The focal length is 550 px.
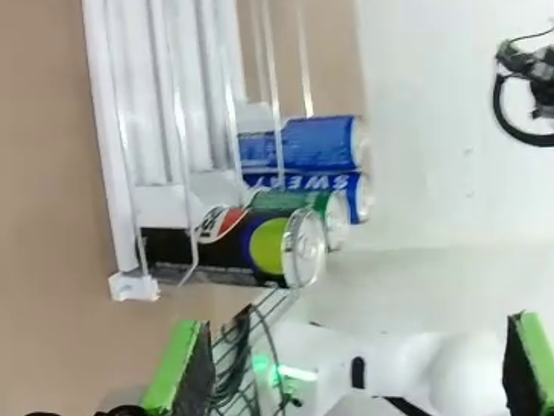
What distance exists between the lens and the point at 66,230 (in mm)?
363

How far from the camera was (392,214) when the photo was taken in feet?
6.603

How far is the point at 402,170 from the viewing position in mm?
1959

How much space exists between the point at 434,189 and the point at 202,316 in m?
1.551

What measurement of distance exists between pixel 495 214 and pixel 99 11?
5.695 feet

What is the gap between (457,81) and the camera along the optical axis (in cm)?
179.5

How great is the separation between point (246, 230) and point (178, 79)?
0.169 meters

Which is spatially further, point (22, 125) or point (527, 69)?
point (527, 69)

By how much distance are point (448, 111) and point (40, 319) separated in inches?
67.82

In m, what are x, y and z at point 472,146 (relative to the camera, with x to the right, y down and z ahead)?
(0.680, -0.205, 1.825)

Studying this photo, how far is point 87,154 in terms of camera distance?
38.0cm

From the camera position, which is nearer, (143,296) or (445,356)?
(143,296)

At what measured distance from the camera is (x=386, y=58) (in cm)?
188.4

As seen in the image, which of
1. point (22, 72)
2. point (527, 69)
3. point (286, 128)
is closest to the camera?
point (22, 72)

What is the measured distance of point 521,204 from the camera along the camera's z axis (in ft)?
5.897

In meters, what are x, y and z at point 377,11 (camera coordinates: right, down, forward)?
(0.358, -0.693, 1.851)

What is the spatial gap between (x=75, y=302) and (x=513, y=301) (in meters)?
1.834

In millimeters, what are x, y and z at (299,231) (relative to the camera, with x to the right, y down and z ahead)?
(15, 15, 356)

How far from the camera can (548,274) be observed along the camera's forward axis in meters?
1.807

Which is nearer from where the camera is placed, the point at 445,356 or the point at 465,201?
the point at 445,356

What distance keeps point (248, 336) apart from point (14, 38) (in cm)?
65.9

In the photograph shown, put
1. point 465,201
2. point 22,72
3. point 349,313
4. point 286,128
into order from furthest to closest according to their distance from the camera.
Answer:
point 349,313 > point 465,201 > point 286,128 > point 22,72

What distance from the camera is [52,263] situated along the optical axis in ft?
1.150
